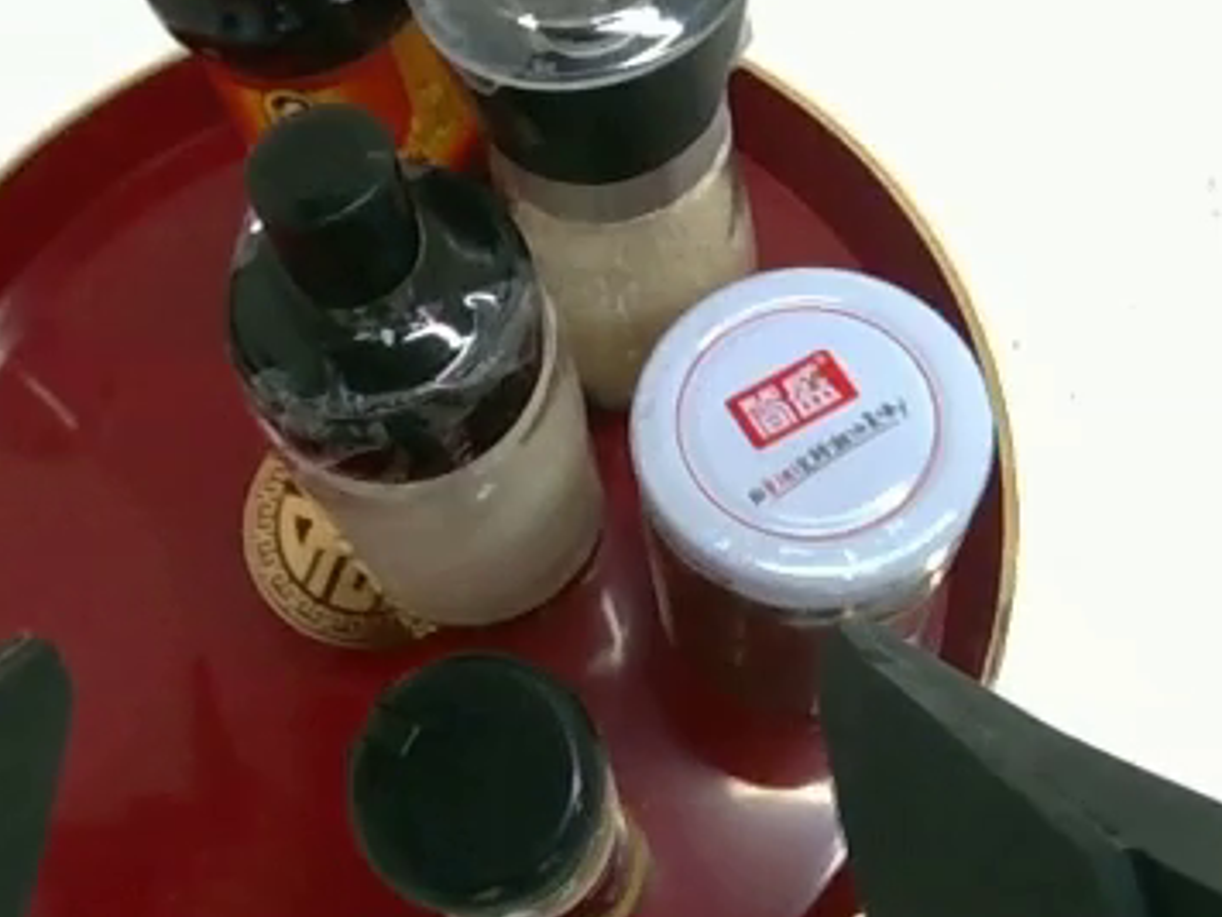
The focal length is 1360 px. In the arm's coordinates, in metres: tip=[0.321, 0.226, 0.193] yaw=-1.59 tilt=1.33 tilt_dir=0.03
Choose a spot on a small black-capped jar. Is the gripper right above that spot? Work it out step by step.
Small black-capped jar: at (482, 784)
Spot straight below the gripper: (534, 793)
Offset right in the picture ≈ -0.008 m
Offset up in the picture ≈ 0.002 m
Picture right, in the arm's axes = (cos(yaw), sin(yaw)) = (cos(-1.59), sin(-1.59)) = (-0.019, -1.000)
Picture up, in the arm's axes = (-sin(yaw), cos(yaw)) = (1.000, -0.019)
Move = offset right · picture right + offset up · picture up = -0.008 · (-0.019, -1.000) + 0.002 · (1.000, -0.019) = (0.002, 0.008) m
Goal = tip + move = (0.321, 0.226) + (0.002, 0.008) = (0.323, 0.234) m
Distance to move = √(0.002² + 0.008²) = 0.008 m
Lined up (within 0.02 m)? 0.008 < 0.02, so yes
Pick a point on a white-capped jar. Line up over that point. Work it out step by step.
White-capped jar: at (808, 420)
Spot straight below the gripper: (534, 793)
Offset right in the picture ≈ 0.048 m
Offset up in the picture ≈ 0.063 m
Picture right, in the arm's axes = (cos(yaw), sin(yaw)) = (cos(-1.59), sin(-1.59)) = (-0.019, -1.000)
Picture up, in the arm's axes = (-sin(yaw), cos(yaw)) = (1.000, -0.019)
Move = offset right · picture right + offset up · picture up = 0.048 · (-0.019, -1.000) + 0.063 · (1.000, -0.019) = (0.062, -0.049) m
Goal = tip + move = (0.321, 0.226) + (0.062, -0.049) = (0.383, 0.177) m
Distance to move = √(0.062² + (-0.049)²) = 0.079 m
Lined up before moving (within 0.02 m)? 0.079 ≥ 0.02, so no
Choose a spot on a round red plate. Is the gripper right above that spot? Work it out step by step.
Round red plate: at (46, 465)
Spot straight below the gripper: (534, 793)
Offset right in the picture ≈ -0.149 m
Offset up in the picture ≈ 0.120 m
Picture right, in the arm's axes = (cos(yaw), sin(yaw)) = (cos(-1.59), sin(-1.59)) = (-0.019, -1.000)
Picture up, in the arm's axes = (-sin(yaw), cos(yaw)) = (1.000, -0.019)
Move = offset right · picture right + offset up · picture up = -0.149 · (-0.019, -1.000) + 0.120 · (1.000, -0.019) = (0.123, 0.147) m
Goal = tip + move = (0.321, 0.226) + (0.123, 0.147) = (0.444, 0.373) m
Distance to move = √(0.123² + 0.147²) = 0.192 m
Lined up (within 0.02 m)? 0.192 ≥ 0.02, so no
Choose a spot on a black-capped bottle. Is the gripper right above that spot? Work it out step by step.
Black-capped bottle: at (403, 369)
Spot straight below the gripper: (534, 793)
Offset right in the picture ≈ -0.019 m
Offset up in the picture ≈ 0.071 m
Picture right, in the arm's axes = (cos(yaw), sin(yaw)) = (cos(-1.59), sin(-1.59)) = (-0.019, -1.000)
Picture up, in the arm's axes = (-sin(yaw), cos(yaw)) = (1.000, -0.019)
Move = offset right · picture right + offset up · picture up = -0.019 · (-0.019, -1.000) + 0.071 · (1.000, -0.019) = (0.071, 0.018) m
Goal = tip + move = (0.321, 0.226) + (0.071, 0.018) = (0.392, 0.244) m
Distance to move = √(0.071² + 0.018²) = 0.073 m
Lined up (within 0.02 m)? 0.073 ≥ 0.02, so no
